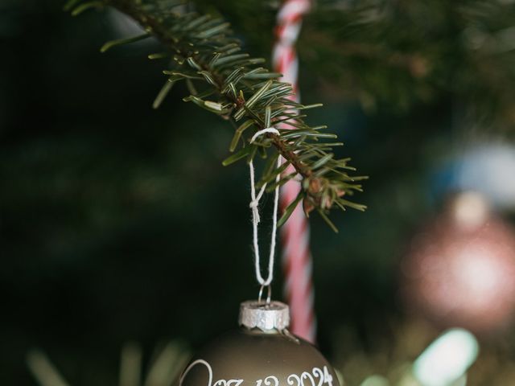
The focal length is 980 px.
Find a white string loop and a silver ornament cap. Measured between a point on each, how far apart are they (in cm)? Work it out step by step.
White string loop: pixel (257, 214), depth ≈ 34.5 cm
Silver ornament cap: pixel (264, 315), depth ≈ 35.7 cm
Offset across the image ≈ 3.7 cm
Depth offset = 35.7 - 34.5 = 1.2 cm
Distance = √(offset across the image² + depth offset²) = √(3.7² + 1.2²) = 3.9 cm
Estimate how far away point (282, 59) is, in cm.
45.3
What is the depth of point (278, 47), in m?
0.453
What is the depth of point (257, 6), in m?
0.467
